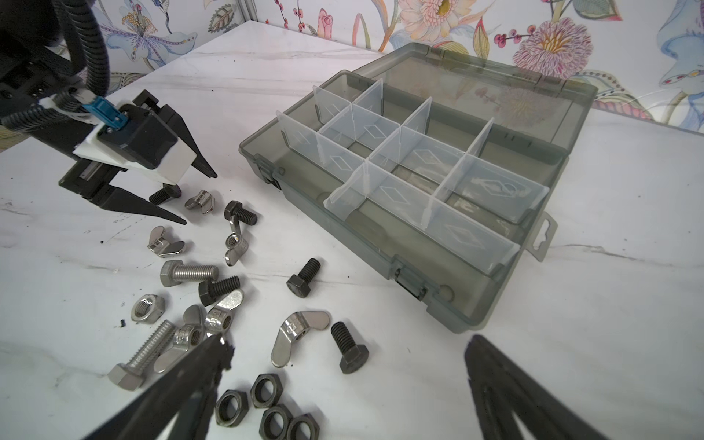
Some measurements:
Left or right of the claw is the black screw located at <355, 353>? Answer: right
Suppose you drive the end effector forward by 9.5cm. Would you still come up short of the black screw located at <355, 353>? Reply YES or NO. Answer: NO
